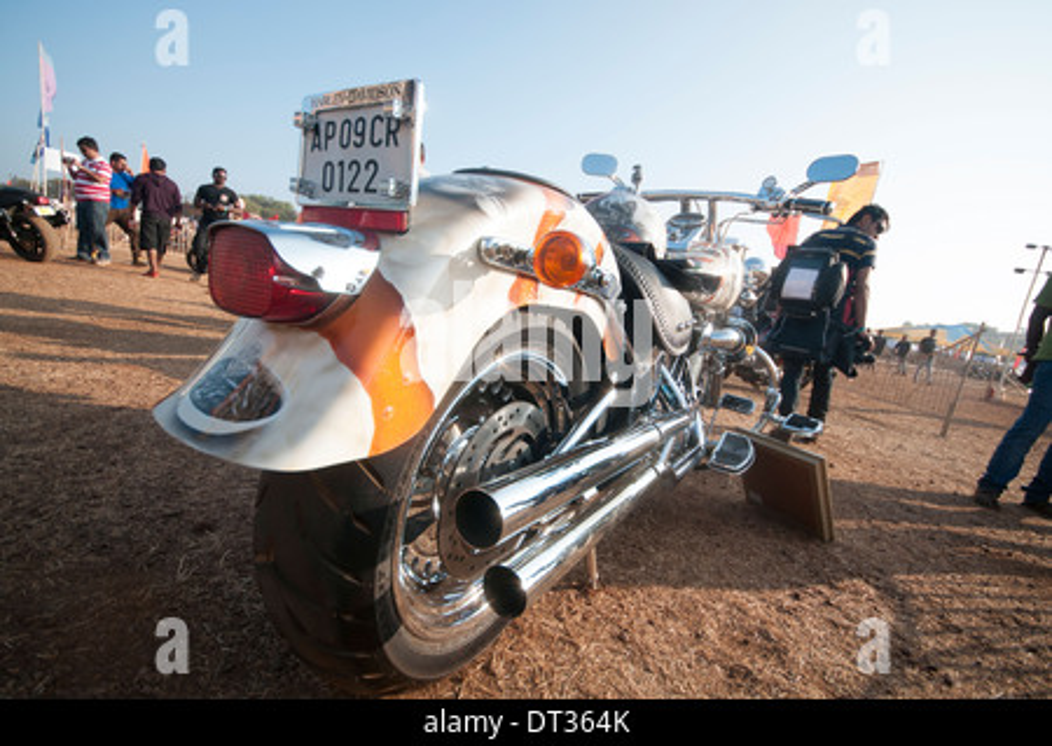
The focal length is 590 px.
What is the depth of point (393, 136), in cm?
81.5
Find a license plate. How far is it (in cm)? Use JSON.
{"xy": [361, 146], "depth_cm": 85.6}
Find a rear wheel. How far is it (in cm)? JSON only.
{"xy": [396, 527], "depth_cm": 80.7}
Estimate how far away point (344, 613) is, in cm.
79.1
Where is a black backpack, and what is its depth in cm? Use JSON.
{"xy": [807, 305], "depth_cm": 258.4}
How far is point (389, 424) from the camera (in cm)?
73.3
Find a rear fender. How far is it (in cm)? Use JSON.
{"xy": [384, 337], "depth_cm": 74.5}
